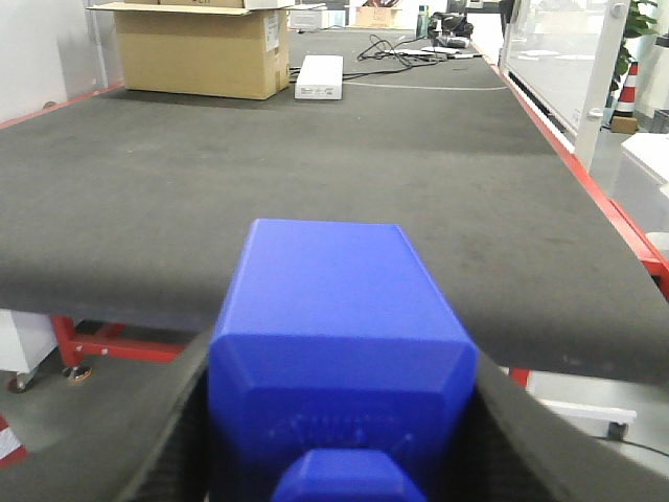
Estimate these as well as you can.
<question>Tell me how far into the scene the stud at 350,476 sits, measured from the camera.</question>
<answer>76 mm</answer>
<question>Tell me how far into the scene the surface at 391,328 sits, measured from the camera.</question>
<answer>94 mm</answer>
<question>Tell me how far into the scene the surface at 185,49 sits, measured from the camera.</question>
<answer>1488 mm</answer>
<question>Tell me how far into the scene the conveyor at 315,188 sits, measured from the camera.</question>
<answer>901 mm</answer>
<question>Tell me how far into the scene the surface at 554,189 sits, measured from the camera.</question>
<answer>912 mm</answer>
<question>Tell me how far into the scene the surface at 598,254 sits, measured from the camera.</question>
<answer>703 mm</answer>
